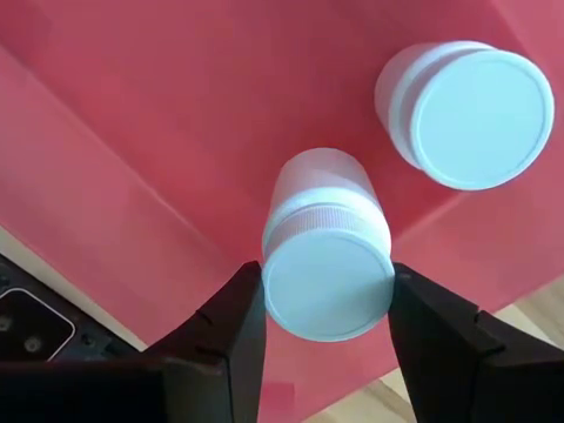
Checking the white-capped pill bottle near <324, 252> against pixel <192, 329>, the one with less depth is pixel <192, 329>.
Relative to the camera, pixel <561, 281> sits at a depth of 0.186 meters.
Seen from the camera, pixel <295, 33> lies at a depth of 0.160 meters.
Looking through the camera, pixel <93, 135> is about 0.191 meters away.
Out of pixel <81, 93> and pixel <546, 94>, closest to the camera is pixel <546, 94>.
